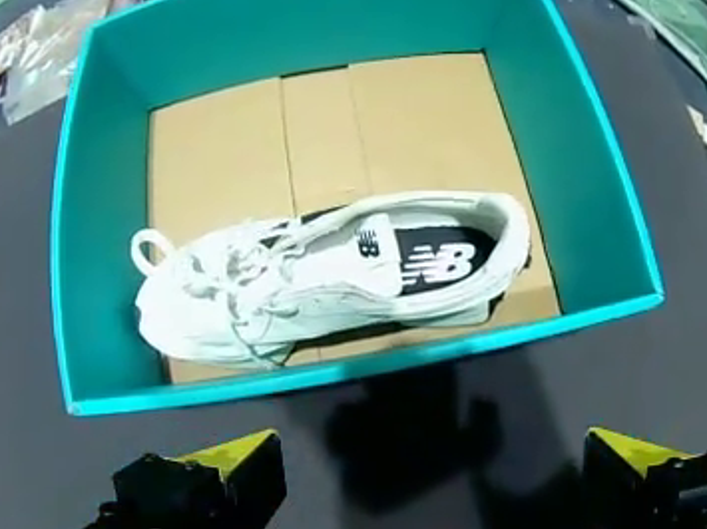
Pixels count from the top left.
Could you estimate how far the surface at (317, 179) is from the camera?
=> 14.4 in, roughly.
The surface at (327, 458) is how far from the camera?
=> The depth is 12.7 in.
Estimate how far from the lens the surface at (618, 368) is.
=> About 12.9 in from the camera.
